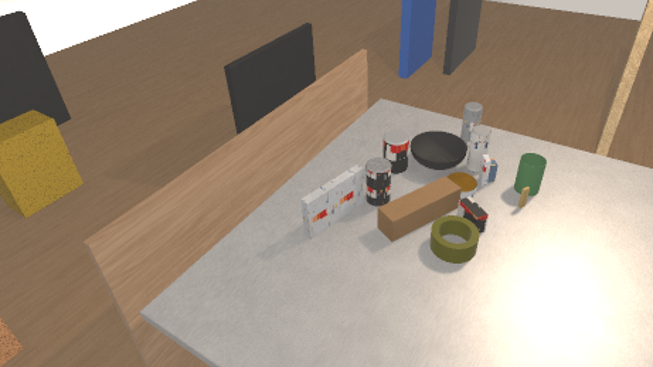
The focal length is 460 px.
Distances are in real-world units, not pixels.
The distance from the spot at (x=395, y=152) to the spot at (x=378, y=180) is 6 inches.
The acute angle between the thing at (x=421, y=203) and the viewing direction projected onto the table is 62 deg.
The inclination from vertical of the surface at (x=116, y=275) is 0 deg.
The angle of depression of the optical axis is 39 deg.
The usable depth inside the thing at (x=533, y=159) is 4 inches.
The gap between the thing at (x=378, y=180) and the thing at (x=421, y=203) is 2 inches.
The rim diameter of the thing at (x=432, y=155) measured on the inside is 6 inches.
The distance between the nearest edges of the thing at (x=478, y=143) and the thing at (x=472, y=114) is 3 inches.
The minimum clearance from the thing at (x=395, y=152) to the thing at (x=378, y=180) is 3 inches.
